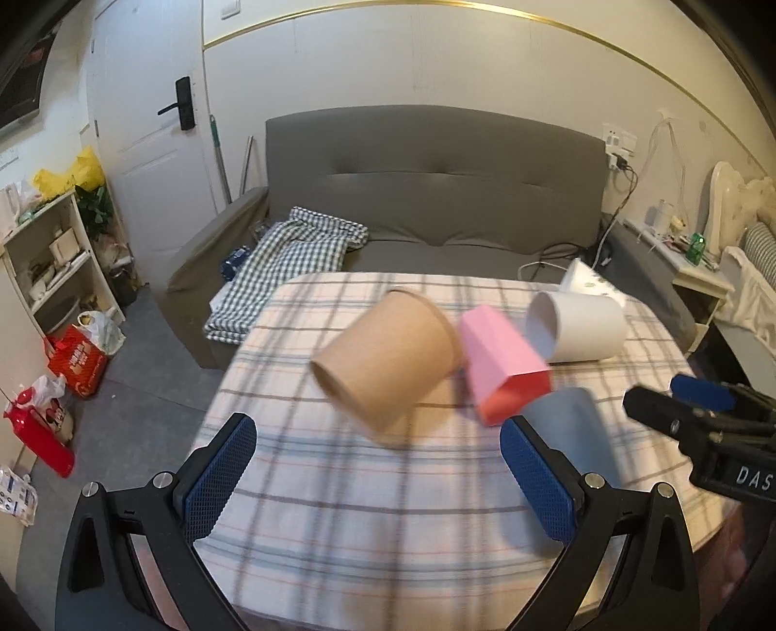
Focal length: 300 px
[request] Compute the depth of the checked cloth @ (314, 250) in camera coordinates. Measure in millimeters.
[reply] 763 millimeters
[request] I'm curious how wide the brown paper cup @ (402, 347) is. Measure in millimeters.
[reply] 73 millimeters
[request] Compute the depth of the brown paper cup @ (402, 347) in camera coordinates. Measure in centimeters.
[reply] 19.7 centimeters
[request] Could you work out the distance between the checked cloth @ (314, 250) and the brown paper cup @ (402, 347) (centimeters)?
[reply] 63.6 centimeters
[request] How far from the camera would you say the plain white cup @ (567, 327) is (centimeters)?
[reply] 22.7 centimeters
